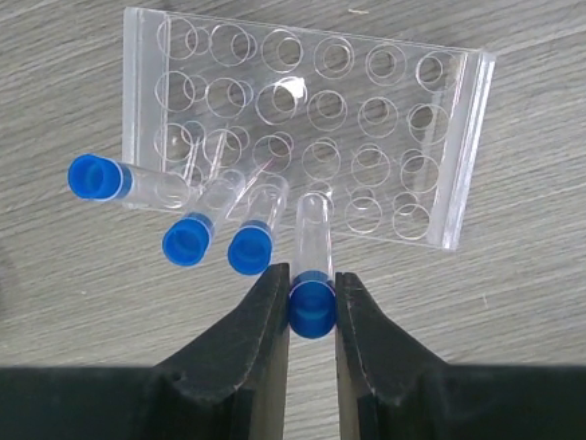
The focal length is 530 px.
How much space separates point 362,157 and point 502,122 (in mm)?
61

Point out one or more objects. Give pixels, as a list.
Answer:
- thin clear blue-capped tube (315, 230)
- clear plastic tube rack (333, 101)

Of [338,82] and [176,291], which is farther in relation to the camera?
[176,291]

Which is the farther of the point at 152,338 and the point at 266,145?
the point at 152,338

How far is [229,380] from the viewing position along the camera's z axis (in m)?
0.07

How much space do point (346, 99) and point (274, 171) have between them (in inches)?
1.70

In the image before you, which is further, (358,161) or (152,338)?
(152,338)

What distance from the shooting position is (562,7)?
7.99 inches

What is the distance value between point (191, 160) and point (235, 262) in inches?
3.52

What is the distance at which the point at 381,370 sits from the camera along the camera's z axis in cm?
7.8

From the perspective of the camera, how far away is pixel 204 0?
21.6cm

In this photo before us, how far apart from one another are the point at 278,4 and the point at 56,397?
0.21 meters

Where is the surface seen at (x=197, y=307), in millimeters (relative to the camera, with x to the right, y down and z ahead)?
(-46, 43, 259)

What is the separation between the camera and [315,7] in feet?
0.70

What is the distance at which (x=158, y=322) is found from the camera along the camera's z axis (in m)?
0.26

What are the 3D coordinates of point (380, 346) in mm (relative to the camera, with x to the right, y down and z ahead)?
(15, 22, 88)

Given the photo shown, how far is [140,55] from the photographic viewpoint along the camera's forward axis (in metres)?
0.22

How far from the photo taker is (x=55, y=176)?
9.68 inches
